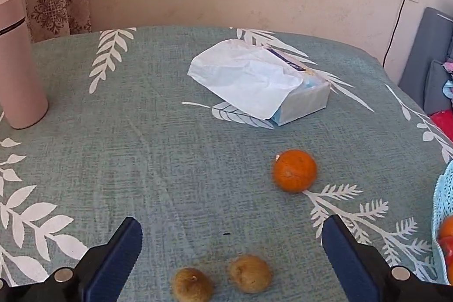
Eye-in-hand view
If the image were flipped left-to-right, on which side of the brown round fruit at pixel 192,289 would the orange at pixel 293,169 be, right or left?
[1] right [2] left
2
If the picture were gradually cropped from its left side, which of the brown round fruit at pixel 192,289 or the orange at pixel 293,169 would survive longer?
[1] the brown round fruit [2] the orange
2
With a depth crop keeping only points farther than some threshold, which of the brown round fruit at pixel 192,289 or the orange at pixel 293,169 could be kept while the other is removed?
[1] the brown round fruit [2] the orange
2
With a dark bar growing down from the image's top, would the brown round fruit at pixel 192,289 stay uncovered longer than the orange at pixel 293,169?
[1] no [2] yes
2
